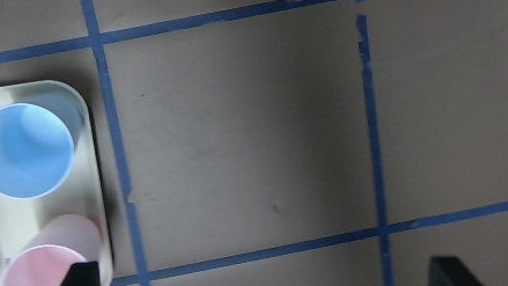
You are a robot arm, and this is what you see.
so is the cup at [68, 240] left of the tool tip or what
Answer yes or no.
yes
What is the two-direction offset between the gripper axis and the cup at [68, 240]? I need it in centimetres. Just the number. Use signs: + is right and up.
-14.1, -11.1
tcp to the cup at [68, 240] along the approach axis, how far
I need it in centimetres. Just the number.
27.8
